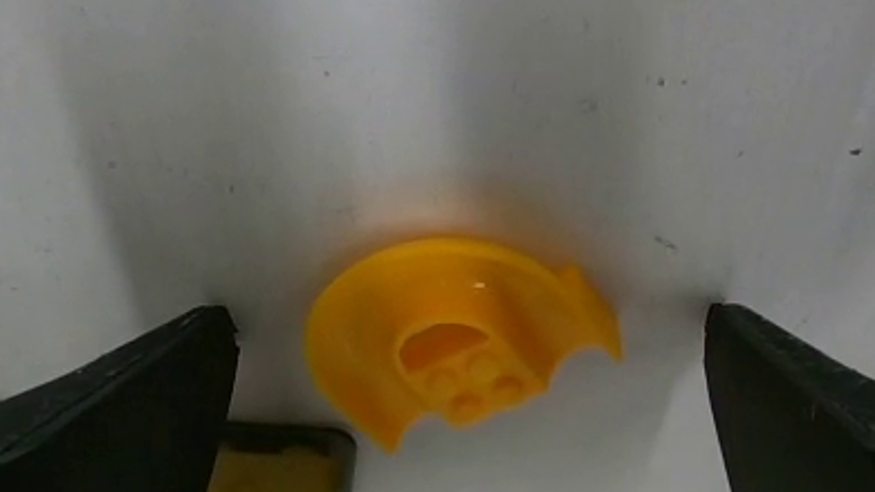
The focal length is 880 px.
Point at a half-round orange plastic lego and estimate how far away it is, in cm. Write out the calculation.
Pixel: (454, 329)
Endpoints: (316, 381), (583, 274)
Apparent size = √((583 − 316)² + (381 − 274)²) = 288 px
True size ≈ 4.8 cm
Depth = focal length × true size ÷ apparent size = 880 × 4.8 ÷ 288 = 14.7 cm
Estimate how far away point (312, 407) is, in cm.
16.3
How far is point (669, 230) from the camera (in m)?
0.138
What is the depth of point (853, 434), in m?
0.088
